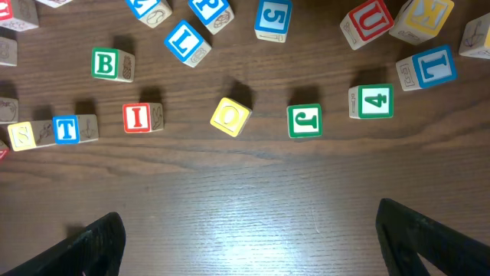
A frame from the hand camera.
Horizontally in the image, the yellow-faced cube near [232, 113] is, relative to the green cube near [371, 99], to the left.
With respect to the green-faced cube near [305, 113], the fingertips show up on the left side of the frame.
